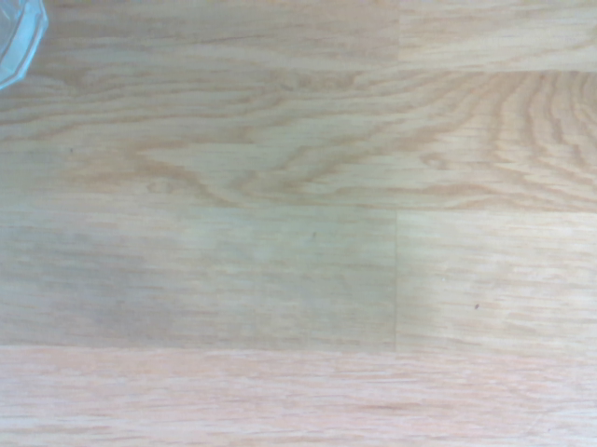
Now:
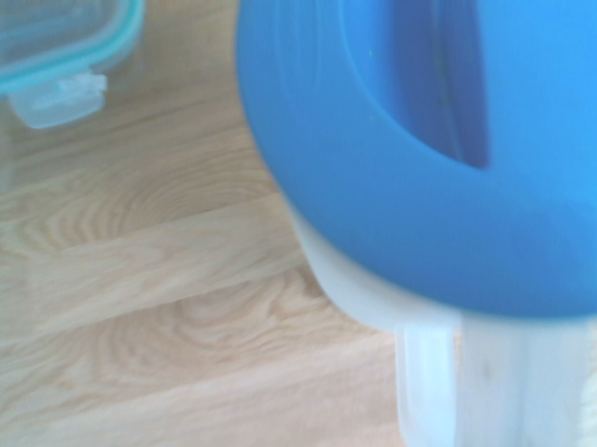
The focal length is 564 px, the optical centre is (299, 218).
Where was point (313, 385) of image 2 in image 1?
out of view
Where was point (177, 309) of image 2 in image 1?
out of view
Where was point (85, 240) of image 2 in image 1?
out of view
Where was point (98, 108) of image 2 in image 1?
out of view
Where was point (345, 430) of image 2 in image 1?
out of view
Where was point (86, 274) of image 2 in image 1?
out of view
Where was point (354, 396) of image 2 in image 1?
out of view
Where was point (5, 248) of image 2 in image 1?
out of view
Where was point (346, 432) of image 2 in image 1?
out of view
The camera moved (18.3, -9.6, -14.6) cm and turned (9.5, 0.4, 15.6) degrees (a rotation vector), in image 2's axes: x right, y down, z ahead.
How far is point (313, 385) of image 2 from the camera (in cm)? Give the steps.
Match in image 1: out of view, so can't triangulate
Estimated depth ≈ 31.7 cm
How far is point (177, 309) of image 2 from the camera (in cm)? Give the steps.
Match in image 1: out of view, so can't triangulate
Estimated depth ≈ 33.0 cm
